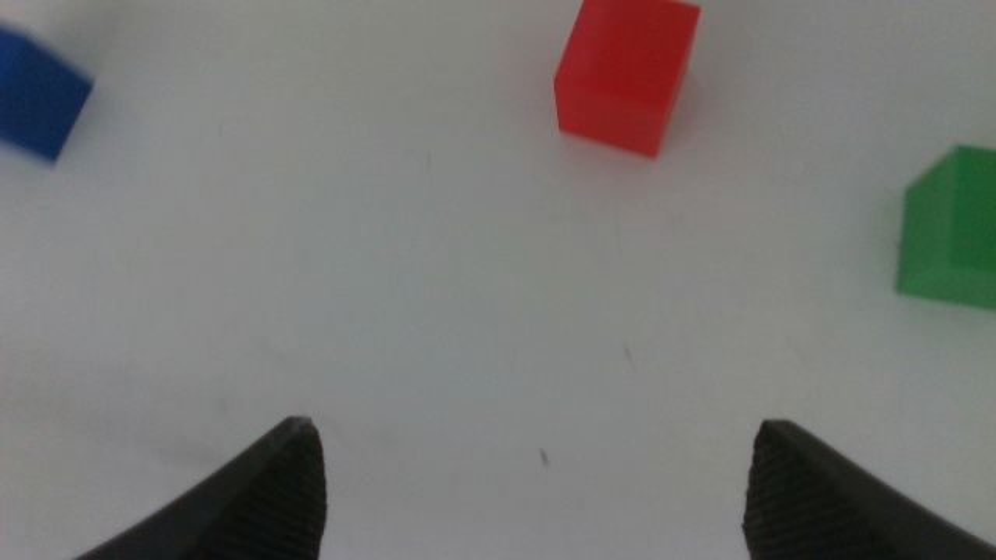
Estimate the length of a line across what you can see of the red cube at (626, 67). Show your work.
Physical span ~ 5.2 cm
Endpoints: (565, 50), (680, 83)
Span in pixels = sqrt((680 - 565)**2 + (83 - 50)**2) = 120 px
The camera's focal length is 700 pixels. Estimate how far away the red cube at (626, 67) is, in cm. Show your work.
Distance = focal length * physical span / span in pixels = 700 * 5.2 / 120 = 30.3 cm
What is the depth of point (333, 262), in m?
0.362
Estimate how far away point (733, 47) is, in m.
0.366
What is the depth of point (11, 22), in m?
0.426
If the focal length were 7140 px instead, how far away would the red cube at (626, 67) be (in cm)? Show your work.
Distance = focal length * physical span / span in pixels = 7140 * 5.2 / 120 = 309.4 cm
